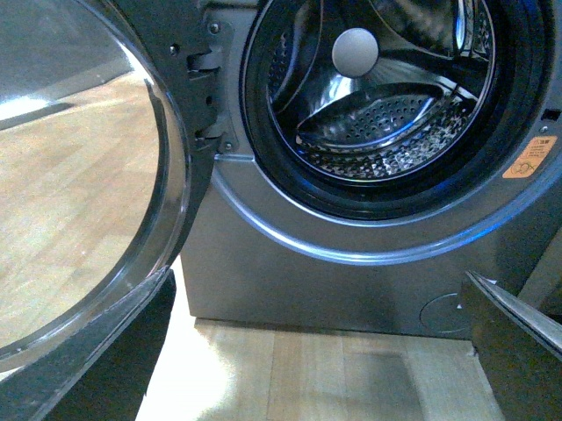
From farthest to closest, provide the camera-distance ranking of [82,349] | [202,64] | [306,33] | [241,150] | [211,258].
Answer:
[306,33] → [211,258] → [241,150] → [202,64] → [82,349]

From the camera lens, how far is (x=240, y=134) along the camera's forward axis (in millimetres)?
480

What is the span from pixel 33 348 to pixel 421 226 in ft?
1.668

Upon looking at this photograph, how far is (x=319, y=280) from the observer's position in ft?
2.044

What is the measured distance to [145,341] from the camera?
8.3cm

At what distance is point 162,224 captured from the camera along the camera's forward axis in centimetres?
39.1

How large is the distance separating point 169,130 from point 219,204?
224 millimetres

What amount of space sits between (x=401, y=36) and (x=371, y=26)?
0.072 meters

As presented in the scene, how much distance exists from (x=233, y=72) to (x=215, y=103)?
4.4 cm

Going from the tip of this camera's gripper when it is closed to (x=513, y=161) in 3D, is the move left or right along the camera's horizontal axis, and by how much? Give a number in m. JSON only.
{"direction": "right", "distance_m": 0.304}

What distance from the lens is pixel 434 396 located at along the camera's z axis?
621mm

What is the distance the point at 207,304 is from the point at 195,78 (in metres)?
0.453

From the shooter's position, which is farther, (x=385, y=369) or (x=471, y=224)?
(x=385, y=369)

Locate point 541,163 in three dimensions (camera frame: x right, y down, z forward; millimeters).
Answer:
(351, -70, 467)

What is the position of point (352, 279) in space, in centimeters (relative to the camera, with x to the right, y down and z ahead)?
(12.6, 11.2, 61.5)

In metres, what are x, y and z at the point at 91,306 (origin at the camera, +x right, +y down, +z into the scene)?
(-0.200, 0.096, 0.368)

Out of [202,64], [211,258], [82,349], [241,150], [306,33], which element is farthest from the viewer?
[306,33]

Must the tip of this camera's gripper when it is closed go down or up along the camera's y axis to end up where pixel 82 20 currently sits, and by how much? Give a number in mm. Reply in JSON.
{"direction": "up", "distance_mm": 153}

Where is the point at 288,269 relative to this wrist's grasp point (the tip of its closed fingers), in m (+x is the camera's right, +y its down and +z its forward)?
(0.003, 0.076, 0.512)

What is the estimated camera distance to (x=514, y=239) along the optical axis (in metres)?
0.535

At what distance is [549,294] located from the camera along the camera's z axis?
2.074 ft

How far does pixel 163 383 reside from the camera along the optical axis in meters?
0.628

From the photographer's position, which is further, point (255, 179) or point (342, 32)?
point (342, 32)

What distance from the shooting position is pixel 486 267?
0.570 meters

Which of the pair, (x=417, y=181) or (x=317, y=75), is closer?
(x=417, y=181)

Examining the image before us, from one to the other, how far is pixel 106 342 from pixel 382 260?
543 millimetres

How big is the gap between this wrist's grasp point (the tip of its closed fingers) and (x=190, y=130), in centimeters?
33.9
